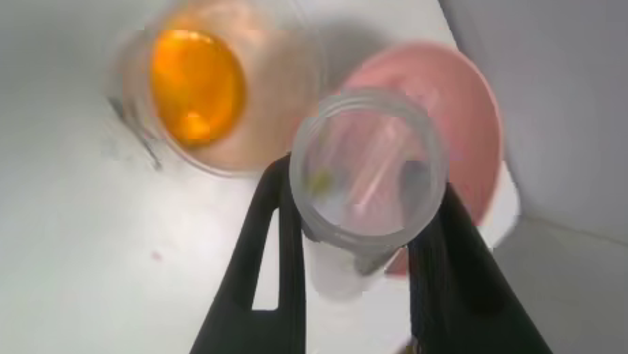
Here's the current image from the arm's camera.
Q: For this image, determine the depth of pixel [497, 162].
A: Approx. 30.7 cm.
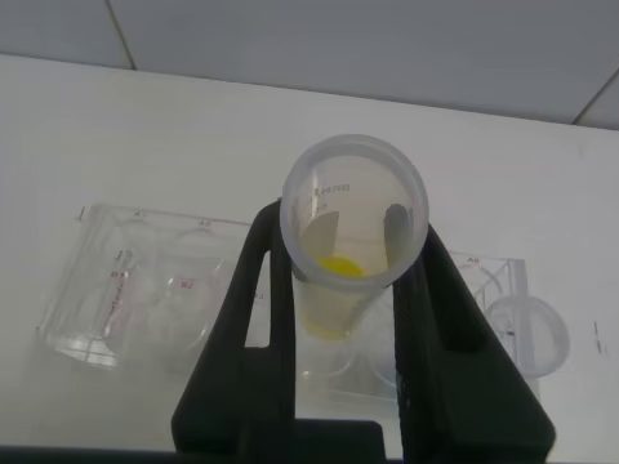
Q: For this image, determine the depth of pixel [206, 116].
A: Approx. 35.5 cm.
